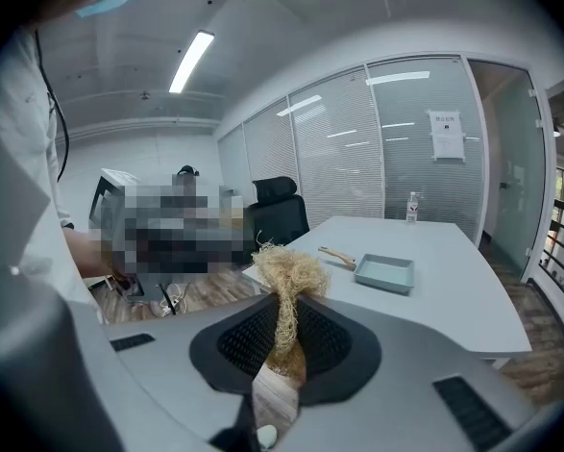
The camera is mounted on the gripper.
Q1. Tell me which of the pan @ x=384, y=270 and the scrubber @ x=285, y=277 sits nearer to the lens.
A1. the scrubber

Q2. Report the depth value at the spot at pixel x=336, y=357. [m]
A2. 0.055 m

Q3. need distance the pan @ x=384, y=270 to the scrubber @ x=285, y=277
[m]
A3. 0.436 m

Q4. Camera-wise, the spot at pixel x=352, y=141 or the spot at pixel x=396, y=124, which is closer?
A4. the spot at pixel x=396, y=124

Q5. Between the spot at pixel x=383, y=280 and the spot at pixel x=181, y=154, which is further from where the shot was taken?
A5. the spot at pixel x=181, y=154

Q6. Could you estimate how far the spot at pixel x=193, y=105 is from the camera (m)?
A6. 2.114 m

